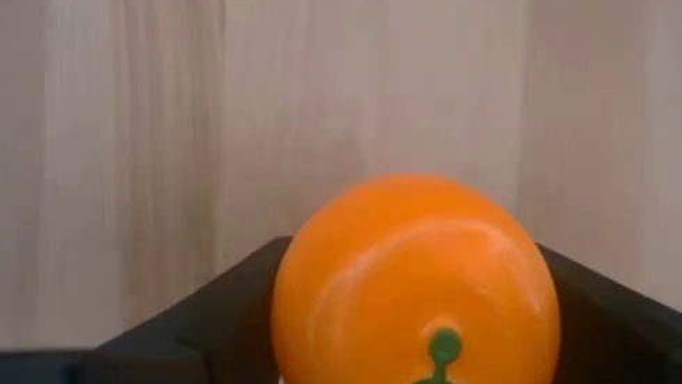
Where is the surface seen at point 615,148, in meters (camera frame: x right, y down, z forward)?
(0.092, -0.015, 0.144)

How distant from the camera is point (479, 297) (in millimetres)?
66

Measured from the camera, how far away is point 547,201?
0.464 feet

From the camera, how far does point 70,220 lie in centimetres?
12.5

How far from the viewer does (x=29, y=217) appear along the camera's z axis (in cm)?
12.4

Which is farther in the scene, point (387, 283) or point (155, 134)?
point (155, 134)

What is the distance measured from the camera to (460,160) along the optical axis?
0.137 metres

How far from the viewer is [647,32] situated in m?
0.143

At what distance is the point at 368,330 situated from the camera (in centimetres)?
6.7

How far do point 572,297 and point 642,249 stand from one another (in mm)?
93

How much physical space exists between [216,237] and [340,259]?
2.72 inches

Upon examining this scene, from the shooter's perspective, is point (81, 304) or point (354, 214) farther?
point (81, 304)

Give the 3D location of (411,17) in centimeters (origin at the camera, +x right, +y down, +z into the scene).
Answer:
(2.1, -5.3, 13.4)

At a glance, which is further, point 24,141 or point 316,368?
point 24,141

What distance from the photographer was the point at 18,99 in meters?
0.123

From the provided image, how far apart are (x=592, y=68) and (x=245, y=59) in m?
0.110

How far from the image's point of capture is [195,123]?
12.8 centimetres

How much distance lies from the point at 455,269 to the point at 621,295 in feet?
0.098

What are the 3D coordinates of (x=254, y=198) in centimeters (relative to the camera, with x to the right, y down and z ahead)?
(-2.5, 0.2, 13.1)

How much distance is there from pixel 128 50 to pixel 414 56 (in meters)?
0.081

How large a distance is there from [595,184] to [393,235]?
0.107 m
